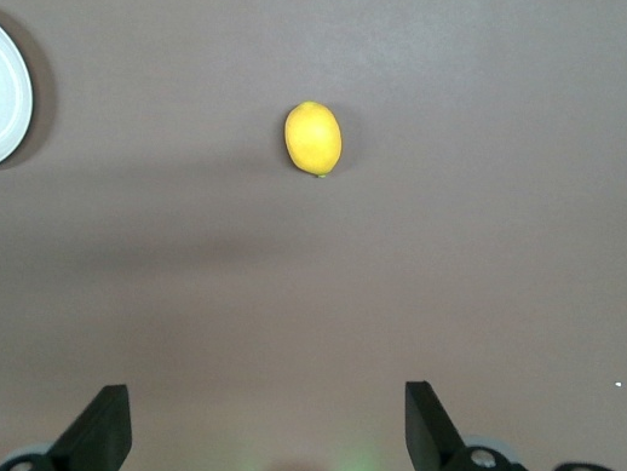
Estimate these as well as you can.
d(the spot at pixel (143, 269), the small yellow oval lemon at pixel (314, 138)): 0.290 m.
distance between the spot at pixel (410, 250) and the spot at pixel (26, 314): 0.526 m.
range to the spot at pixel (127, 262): 0.609 m.
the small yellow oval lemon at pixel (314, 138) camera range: 0.506 m.
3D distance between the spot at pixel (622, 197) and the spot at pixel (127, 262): 0.643 m.
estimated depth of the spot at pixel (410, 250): 0.615 m.
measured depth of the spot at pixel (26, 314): 0.627 m.
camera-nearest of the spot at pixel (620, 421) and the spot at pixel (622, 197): The spot at pixel (622, 197).
